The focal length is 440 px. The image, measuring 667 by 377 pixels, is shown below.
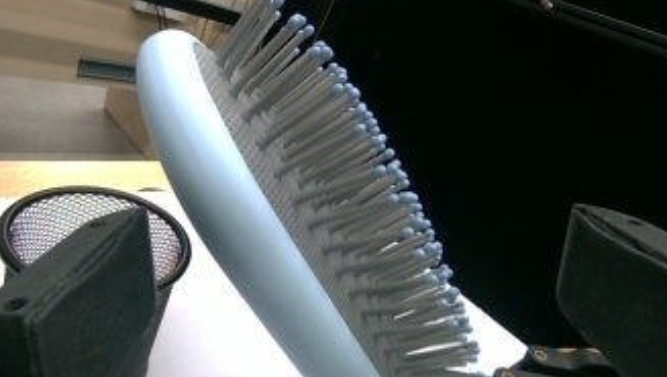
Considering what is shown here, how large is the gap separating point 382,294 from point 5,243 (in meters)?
0.178

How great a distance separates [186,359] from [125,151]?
1.639 metres

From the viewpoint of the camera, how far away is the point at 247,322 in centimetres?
34.0

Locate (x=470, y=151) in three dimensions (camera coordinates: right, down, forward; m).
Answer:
(0.394, -0.106, 1.306)

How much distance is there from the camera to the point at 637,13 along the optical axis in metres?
1.000

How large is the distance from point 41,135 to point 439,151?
1432 mm

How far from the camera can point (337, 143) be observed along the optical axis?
0.277 ft

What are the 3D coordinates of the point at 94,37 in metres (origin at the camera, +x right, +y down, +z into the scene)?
(-0.720, -0.455, 1.292)

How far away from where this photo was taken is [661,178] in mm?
1000

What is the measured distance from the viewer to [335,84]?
0.085 m

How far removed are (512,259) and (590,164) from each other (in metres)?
0.311

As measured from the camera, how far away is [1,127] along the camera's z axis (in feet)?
4.997

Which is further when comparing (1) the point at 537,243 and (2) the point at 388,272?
(1) the point at 537,243

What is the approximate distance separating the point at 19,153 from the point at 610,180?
175.4cm

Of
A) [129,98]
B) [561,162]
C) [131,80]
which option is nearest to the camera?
[561,162]

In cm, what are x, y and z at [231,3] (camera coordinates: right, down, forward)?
(-34.7, -62.7, 148.2)

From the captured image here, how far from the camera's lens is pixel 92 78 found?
4.467ft

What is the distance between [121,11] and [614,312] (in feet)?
4.890

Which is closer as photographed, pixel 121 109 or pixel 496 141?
pixel 496 141

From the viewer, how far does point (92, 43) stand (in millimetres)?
1299

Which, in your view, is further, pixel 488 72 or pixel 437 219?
pixel 437 219

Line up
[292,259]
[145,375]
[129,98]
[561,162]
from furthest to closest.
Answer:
[129,98]
[561,162]
[145,375]
[292,259]

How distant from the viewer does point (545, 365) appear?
17.4 cm
